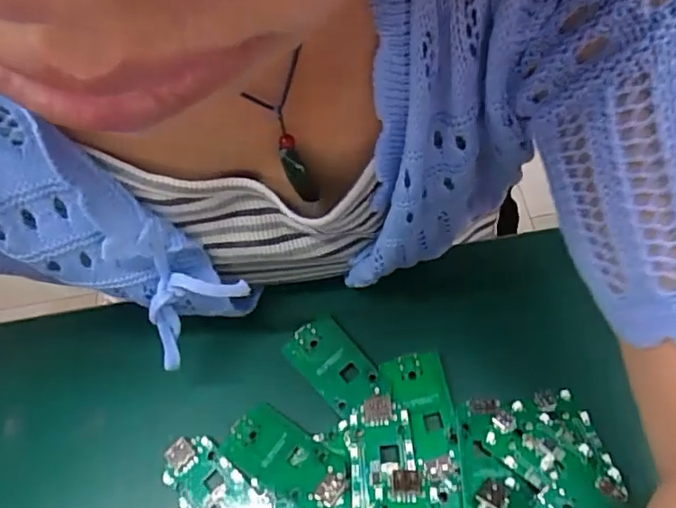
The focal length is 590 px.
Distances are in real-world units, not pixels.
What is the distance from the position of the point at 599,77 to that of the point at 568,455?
180mm

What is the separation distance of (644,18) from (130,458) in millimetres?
291

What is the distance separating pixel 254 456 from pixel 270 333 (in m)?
0.07

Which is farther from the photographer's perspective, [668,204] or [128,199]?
[128,199]

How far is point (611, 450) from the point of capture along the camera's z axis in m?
0.27

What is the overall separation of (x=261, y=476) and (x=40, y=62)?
23.8 cm

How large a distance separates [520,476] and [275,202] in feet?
0.55

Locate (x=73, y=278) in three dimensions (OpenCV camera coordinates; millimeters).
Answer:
(-112, 11, 256)

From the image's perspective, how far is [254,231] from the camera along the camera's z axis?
280 millimetres

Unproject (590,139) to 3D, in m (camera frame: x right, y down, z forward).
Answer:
(0.072, -0.033, 0.167)

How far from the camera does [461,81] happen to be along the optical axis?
0.649 ft

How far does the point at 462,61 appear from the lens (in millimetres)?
192

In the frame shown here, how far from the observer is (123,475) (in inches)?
11.88

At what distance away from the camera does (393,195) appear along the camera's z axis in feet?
0.79

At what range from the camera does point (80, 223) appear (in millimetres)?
246

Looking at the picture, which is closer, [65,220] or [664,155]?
[664,155]

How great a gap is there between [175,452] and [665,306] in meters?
0.23

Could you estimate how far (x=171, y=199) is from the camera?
0.25 meters

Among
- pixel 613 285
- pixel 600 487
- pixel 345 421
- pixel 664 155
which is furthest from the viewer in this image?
pixel 345 421

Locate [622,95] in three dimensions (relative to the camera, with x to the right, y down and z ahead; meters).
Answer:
(0.077, -0.043, 0.158)

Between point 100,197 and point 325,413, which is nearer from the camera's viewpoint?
point 100,197

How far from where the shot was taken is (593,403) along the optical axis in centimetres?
28.2

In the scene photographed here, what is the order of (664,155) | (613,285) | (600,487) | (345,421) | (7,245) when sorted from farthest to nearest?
(345,421) > (600,487) > (7,245) > (613,285) > (664,155)
